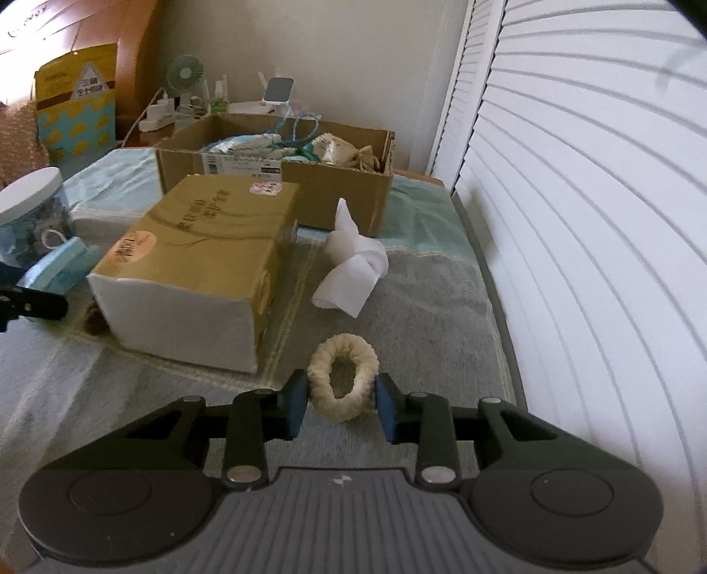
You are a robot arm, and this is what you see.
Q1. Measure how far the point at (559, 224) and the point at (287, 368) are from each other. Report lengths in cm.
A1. 20.5 centimeters

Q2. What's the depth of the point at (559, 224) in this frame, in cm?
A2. 19.0 centimeters

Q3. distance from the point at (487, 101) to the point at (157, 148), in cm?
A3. 40.3 centimeters

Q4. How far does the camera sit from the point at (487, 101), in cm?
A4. 35.4 centimeters

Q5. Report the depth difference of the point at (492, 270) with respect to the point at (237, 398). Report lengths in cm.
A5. 20.6 centimeters

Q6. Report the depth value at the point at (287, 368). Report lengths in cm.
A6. 18.4 centimeters

